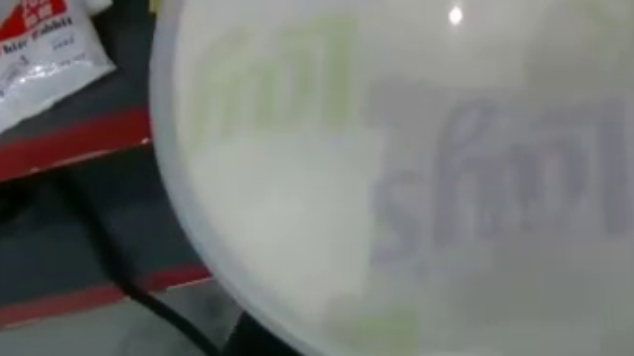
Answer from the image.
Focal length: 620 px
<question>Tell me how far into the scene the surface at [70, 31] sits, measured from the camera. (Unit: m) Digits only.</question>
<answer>0.652</answer>
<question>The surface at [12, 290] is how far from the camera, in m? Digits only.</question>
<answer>1.118</answer>
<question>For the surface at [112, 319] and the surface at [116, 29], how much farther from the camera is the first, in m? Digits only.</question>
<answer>0.454</answer>
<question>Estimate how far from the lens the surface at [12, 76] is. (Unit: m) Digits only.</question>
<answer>0.664</answer>
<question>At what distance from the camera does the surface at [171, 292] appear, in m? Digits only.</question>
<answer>1.086</answer>
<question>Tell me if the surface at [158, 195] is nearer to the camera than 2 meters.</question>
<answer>yes</answer>
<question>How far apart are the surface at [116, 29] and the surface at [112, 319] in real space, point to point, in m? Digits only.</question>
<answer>0.617</answer>
